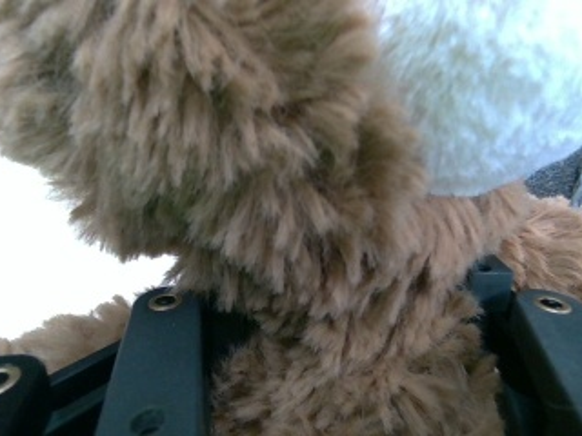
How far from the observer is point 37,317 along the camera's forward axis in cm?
21.9

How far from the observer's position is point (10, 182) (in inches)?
10.27

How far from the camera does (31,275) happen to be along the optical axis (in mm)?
231

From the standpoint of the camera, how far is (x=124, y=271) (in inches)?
9.56

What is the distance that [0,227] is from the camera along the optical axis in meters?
0.242

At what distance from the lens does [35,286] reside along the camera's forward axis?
22.8 cm

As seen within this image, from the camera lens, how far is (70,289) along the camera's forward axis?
230 mm

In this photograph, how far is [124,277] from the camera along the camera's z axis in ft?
0.791
